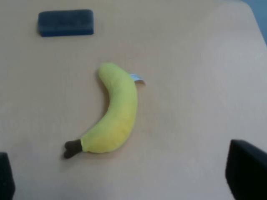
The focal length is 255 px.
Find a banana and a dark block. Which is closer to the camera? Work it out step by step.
Banana: pixel (120, 117), depth ~ 37.4 cm
Dark block: pixel (66, 23), depth ~ 51.5 cm
Compare the depths: 37.4 < 51.5
Closer to the camera: banana
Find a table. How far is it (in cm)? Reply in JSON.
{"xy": [200, 62], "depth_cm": 50.2}
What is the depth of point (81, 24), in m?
0.516
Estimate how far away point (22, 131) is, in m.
0.400
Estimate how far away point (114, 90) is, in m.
0.405
